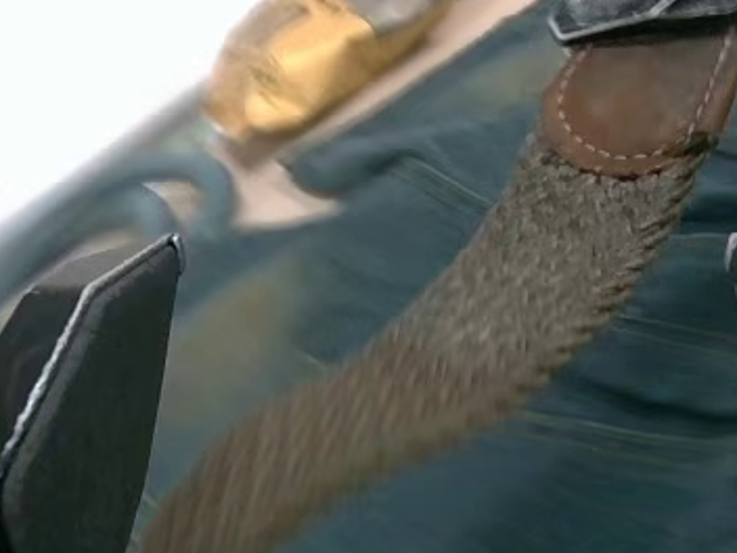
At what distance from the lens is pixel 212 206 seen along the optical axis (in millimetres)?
518

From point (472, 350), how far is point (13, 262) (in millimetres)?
509

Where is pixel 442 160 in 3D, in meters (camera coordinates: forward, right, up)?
(0.409, 0.037, 0.058)

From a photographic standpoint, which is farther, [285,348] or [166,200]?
[166,200]

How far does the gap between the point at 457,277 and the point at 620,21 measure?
0.175 ft

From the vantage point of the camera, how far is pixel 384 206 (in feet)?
1.31

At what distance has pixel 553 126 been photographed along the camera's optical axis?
14.9 centimetres

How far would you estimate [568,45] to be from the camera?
14.9 cm

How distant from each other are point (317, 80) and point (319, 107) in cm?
1.9

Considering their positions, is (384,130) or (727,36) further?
(384,130)

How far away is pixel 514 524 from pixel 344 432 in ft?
0.33

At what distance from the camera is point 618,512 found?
0.21 m

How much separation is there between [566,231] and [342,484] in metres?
0.06

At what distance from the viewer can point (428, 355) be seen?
0.469 feet

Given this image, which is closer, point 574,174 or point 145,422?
point 145,422

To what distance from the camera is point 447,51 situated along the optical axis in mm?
587

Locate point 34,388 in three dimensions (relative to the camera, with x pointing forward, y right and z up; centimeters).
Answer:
(6.8, -2.7, -0.9)

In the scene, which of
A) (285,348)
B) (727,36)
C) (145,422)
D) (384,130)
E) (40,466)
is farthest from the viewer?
(384,130)

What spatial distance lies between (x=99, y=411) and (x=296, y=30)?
55.0 centimetres

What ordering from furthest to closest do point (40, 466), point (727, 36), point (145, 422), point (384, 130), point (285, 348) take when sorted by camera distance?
1. point (384, 130)
2. point (285, 348)
3. point (727, 36)
4. point (145, 422)
5. point (40, 466)

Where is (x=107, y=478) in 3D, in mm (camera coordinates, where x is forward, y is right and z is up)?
(78, -24, -18)

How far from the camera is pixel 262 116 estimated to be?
22.18 inches

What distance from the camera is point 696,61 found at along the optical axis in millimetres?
136
